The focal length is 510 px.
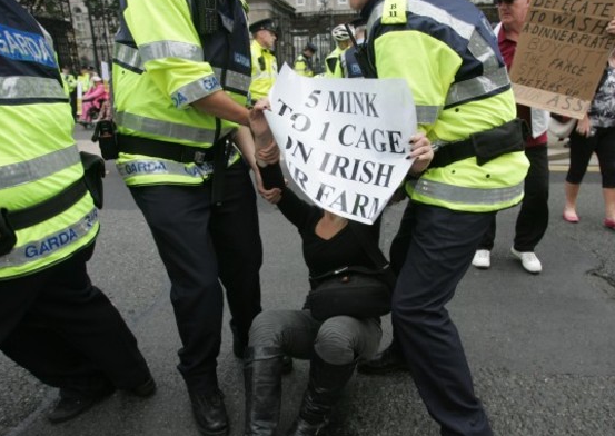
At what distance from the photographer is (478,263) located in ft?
12.2

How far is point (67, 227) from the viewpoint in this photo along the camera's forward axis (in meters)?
1.56

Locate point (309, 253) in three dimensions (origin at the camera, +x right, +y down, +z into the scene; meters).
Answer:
(0.01, 0.15, 2.12)

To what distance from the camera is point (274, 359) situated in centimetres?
192

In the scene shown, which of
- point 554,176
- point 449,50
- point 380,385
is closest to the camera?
point 449,50

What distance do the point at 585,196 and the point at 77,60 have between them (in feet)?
62.9

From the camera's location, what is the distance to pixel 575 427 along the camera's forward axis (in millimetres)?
2058

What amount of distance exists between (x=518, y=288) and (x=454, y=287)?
1850 mm

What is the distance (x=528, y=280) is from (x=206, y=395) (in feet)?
8.03

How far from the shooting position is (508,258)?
392 cm

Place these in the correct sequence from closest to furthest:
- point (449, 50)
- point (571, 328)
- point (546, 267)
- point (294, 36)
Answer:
point (449, 50)
point (571, 328)
point (546, 267)
point (294, 36)

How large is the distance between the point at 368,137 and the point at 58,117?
3.21 ft

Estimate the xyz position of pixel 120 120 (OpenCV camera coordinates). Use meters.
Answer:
(-0.74, -0.38, 2.02)

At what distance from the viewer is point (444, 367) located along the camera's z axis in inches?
68.3

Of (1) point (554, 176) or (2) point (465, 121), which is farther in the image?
(1) point (554, 176)

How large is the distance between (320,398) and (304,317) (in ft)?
1.08

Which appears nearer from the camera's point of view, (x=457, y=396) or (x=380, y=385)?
(x=457, y=396)

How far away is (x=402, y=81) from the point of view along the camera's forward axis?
1.53 metres

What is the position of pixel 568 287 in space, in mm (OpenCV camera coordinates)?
(1780, 474, 3395)

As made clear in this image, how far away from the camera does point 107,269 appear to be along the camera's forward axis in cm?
391

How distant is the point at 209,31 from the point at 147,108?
374 mm

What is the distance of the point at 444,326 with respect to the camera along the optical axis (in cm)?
175

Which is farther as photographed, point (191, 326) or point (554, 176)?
point (554, 176)
